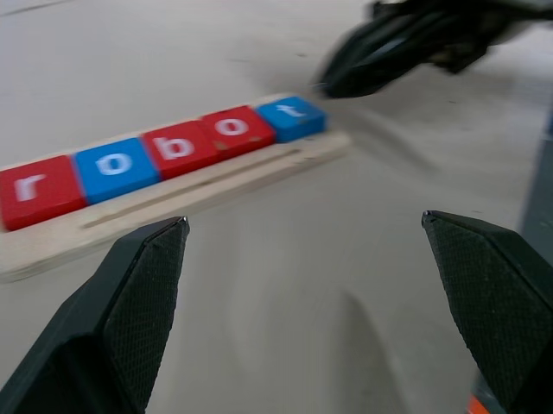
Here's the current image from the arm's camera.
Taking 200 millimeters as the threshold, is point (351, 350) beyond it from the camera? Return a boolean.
false
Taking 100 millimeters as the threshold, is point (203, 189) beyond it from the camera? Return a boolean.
true
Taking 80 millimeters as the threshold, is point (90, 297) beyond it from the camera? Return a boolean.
false
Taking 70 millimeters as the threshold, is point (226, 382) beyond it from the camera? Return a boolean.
true
